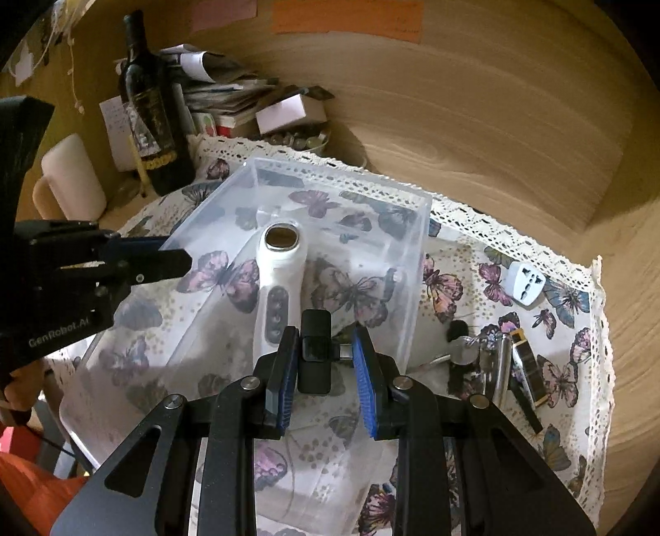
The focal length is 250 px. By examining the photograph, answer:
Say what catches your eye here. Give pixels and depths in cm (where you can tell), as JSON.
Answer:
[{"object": "white plug adapter", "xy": [526, 285], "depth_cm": 17.5}, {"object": "clear plastic bin", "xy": [417, 264]}, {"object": "black lighter", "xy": [524, 371], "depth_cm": 14.5}, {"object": "wine bottle", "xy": [153, 116], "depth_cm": 20.8}]

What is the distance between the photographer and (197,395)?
0.144 m

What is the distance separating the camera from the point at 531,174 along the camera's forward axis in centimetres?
22.3

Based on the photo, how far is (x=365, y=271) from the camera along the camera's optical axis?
210mm

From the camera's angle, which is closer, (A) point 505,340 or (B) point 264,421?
(B) point 264,421

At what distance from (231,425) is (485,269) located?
245 mm

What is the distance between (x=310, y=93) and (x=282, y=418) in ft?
1.099

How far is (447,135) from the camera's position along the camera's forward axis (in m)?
0.252

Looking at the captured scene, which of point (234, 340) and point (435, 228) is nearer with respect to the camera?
point (234, 340)

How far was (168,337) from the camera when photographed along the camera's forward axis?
0.166 m

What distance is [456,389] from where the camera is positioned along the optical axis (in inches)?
5.94

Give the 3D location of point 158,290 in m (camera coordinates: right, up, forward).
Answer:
(-0.141, -0.013, 0.187)

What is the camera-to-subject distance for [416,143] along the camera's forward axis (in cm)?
28.0

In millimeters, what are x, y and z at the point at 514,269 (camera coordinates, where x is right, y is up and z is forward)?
(174, 4, 186)

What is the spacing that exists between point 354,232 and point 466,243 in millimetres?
119

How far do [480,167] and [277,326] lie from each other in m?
0.299

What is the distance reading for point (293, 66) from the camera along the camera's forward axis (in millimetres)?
261

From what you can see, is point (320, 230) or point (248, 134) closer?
point (320, 230)
